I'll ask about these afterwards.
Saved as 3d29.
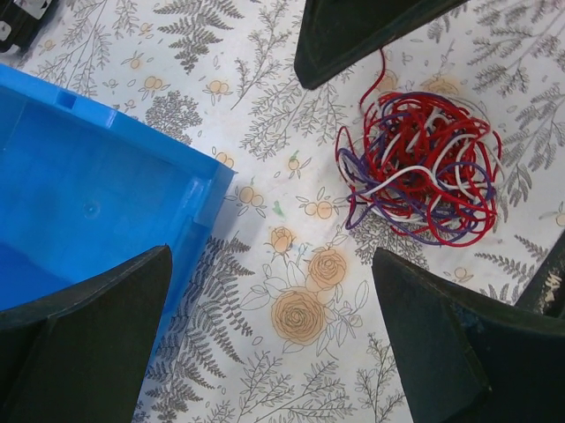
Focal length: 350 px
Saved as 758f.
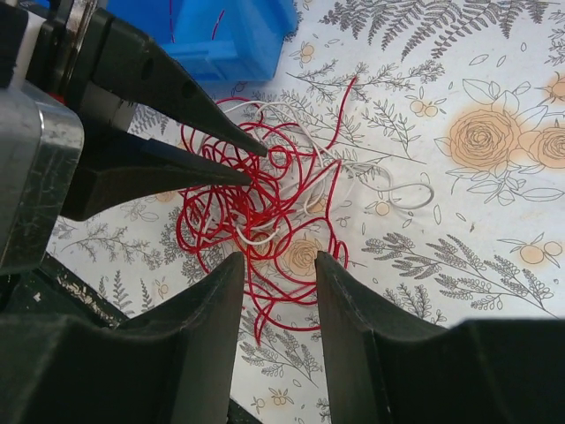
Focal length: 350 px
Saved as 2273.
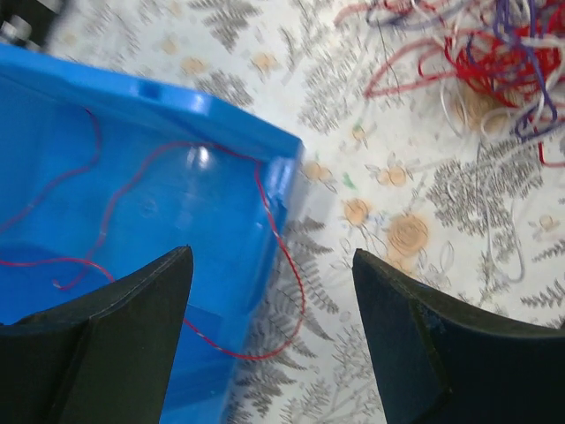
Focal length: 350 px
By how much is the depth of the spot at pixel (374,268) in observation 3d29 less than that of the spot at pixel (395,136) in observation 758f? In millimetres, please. 92 mm.
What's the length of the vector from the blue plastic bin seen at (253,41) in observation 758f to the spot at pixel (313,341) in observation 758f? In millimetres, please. 209 mm.
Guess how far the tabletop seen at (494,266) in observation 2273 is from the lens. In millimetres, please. 237 mm.
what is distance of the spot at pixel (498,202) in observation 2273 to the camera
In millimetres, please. 237 mm.
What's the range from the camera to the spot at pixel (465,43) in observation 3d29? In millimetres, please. 247 mm.
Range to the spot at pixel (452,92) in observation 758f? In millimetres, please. 236 mm.
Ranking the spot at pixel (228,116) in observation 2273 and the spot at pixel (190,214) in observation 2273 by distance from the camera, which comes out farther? The spot at pixel (190,214) in observation 2273.
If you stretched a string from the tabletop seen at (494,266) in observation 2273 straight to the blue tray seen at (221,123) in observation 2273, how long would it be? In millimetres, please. 207 mm.
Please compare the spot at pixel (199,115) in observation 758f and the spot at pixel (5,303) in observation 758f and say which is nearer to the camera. The spot at pixel (199,115) in observation 758f.
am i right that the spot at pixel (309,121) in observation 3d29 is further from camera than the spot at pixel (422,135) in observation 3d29 Yes.
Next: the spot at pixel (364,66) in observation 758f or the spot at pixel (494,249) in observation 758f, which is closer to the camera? The spot at pixel (494,249) in observation 758f.
